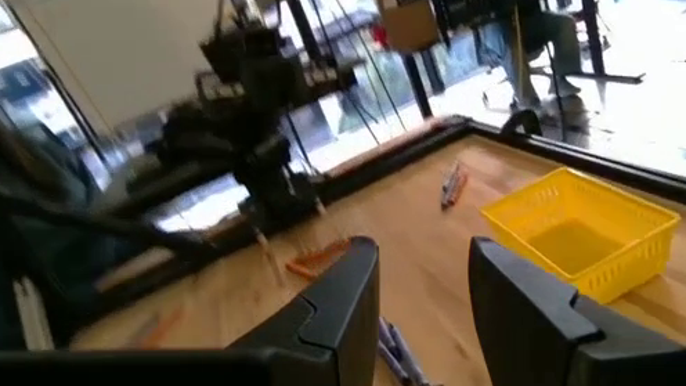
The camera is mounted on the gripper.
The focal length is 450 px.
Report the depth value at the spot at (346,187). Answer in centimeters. 78.4 cm.
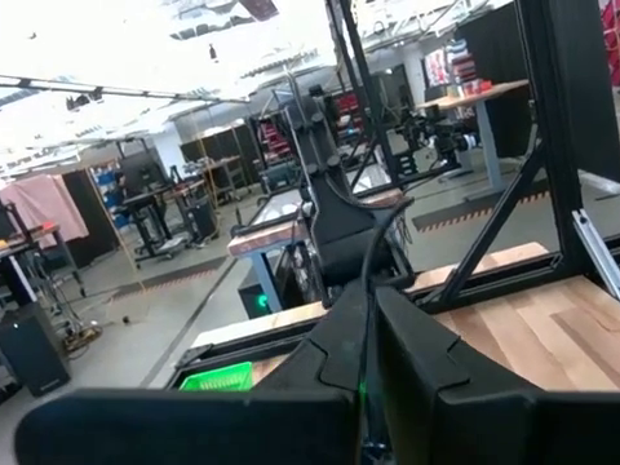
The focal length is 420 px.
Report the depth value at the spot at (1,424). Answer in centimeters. 292.1 cm.
